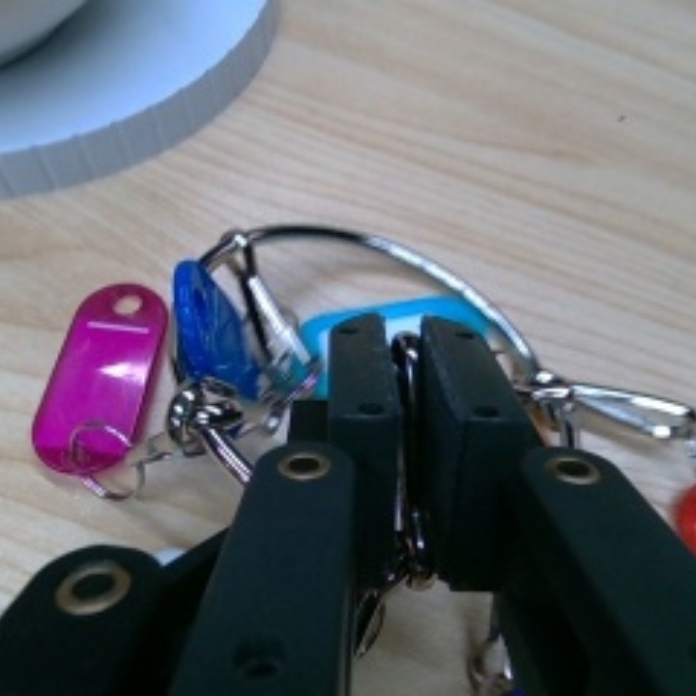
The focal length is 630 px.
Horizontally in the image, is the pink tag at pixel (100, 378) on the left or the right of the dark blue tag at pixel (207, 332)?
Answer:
Left.
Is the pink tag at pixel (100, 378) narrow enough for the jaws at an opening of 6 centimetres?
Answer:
Yes.
